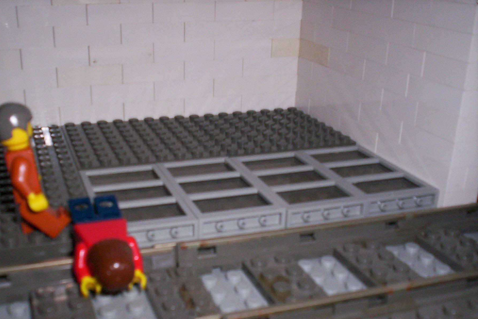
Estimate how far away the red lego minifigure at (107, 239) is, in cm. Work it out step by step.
Opposite edges: (99, 196), (112, 293)
Real size ≈ 2.9 cm
Size in the image = √((112 − 99)² + (293 − 196)²) = 98 px
Focal length ≈ 590 px
Distance = focal length × real size ÷ size in the image = 590 × 2.9 ÷ 98 = 17.5 cm
